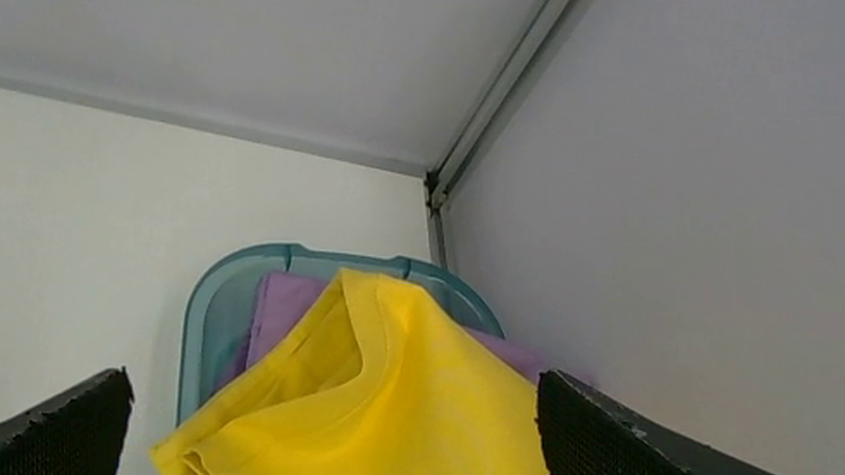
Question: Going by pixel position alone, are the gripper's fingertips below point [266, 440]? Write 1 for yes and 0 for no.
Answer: 0

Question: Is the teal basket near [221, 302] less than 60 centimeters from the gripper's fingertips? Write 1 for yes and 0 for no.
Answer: 1

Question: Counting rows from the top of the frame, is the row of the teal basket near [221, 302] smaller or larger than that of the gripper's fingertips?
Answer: smaller

